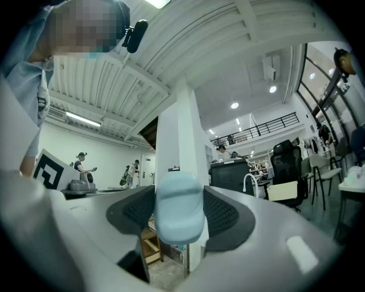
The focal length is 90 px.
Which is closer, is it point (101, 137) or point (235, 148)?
point (101, 137)

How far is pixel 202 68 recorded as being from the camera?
1.084m

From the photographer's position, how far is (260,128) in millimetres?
4286

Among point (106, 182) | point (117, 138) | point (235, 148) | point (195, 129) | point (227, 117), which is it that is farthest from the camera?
point (227, 117)

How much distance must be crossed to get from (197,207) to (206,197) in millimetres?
18

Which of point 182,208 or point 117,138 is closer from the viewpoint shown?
point 182,208

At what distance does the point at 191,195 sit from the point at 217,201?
3.3cm

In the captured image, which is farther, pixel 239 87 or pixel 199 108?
pixel 199 108

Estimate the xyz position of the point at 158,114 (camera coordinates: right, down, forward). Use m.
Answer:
(-0.576, -0.723, 2.026)

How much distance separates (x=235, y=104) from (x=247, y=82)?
1602 millimetres

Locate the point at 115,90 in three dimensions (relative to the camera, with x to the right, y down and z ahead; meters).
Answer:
(-1.476, -1.205, 1.434)

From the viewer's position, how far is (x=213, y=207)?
0.082 meters

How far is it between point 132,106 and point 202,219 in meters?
2.580

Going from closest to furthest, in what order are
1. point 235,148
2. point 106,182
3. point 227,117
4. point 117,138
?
point 106,182 → point 117,138 → point 235,148 → point 227,117

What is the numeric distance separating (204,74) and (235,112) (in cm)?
556.5

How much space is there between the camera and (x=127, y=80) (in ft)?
4.316

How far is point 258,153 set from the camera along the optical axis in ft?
15.442

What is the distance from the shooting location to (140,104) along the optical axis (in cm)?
195.3

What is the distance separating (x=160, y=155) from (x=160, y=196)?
1.569 m

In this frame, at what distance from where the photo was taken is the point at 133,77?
1.289m

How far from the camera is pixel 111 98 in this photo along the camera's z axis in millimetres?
1615

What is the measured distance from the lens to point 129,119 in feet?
8.078

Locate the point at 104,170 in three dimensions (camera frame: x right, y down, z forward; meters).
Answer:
(-3.180, 1.070, 2.751)
